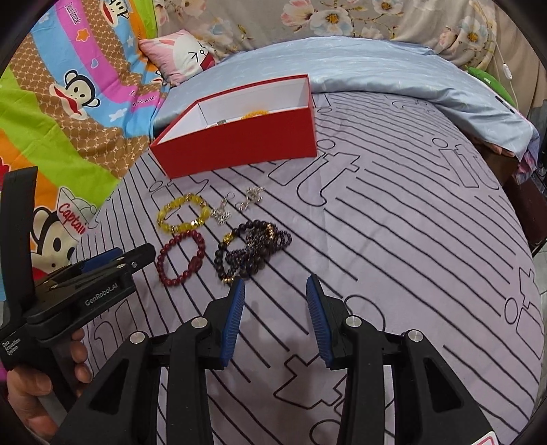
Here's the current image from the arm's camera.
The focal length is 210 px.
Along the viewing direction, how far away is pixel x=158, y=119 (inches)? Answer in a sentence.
The camera is separated from pixel x=158, y=119 by 18 in.

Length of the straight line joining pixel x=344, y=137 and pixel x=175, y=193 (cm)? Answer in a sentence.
A straight line from pixel x=344, y=137 to pixel x=175, y=193 would be 25 cm long.

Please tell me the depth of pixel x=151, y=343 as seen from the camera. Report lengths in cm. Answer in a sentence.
The estimated depth of pixel x=151, y=343 from the camera is 7 cm.

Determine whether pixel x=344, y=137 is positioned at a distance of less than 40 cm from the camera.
yes

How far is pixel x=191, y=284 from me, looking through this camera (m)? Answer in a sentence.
Measured from the camera, pixel x=191, y=284 is 0.19 m away.

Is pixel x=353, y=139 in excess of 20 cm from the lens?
yes

